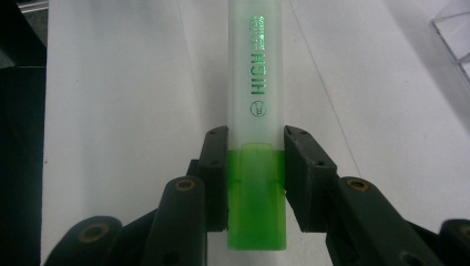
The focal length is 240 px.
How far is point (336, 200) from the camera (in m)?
0.068
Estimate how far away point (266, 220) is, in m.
0.081
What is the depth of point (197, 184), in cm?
6.9
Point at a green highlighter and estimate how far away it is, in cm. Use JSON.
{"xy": [256, 202], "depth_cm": 8.2}
